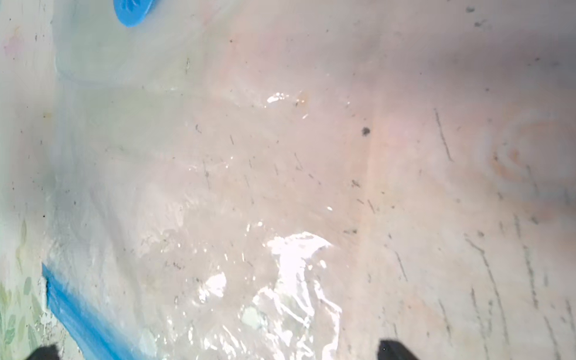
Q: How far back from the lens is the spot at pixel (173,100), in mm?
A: 233 mm
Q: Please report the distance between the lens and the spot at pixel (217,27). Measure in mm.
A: 209 mm
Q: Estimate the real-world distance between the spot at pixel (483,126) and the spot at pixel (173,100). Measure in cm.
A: 16.2 cm
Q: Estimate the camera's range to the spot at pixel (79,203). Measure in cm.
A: 31.0 cm
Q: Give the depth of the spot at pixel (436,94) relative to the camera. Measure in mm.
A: 152 mm
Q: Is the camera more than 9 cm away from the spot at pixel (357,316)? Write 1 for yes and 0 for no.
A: 1
